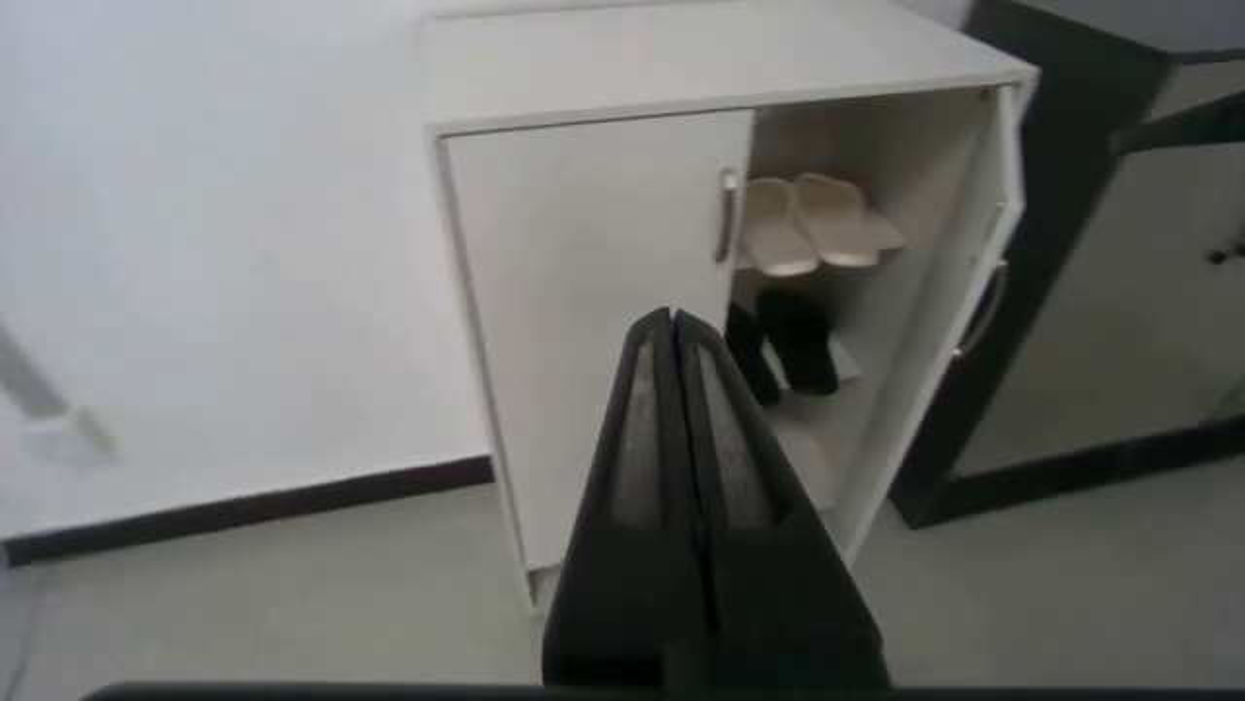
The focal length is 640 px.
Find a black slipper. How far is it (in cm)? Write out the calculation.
Location: (792, 320)
Opposite edges: (776, 353), (830, 326)
Size in pixels = √((830 − 776)² + (353 − 326)²) = 60 px
Physical size ≈ 8.5 cm
Depth = focal length × physical size ÷ size in pixels = 640 × 8.5 ÷ 60 = 90.7 cm
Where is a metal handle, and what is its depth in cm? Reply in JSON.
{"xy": [728, 172], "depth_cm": 50.8}
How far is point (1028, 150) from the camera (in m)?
0.682
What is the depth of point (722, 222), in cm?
53.7
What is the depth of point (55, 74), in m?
0.591
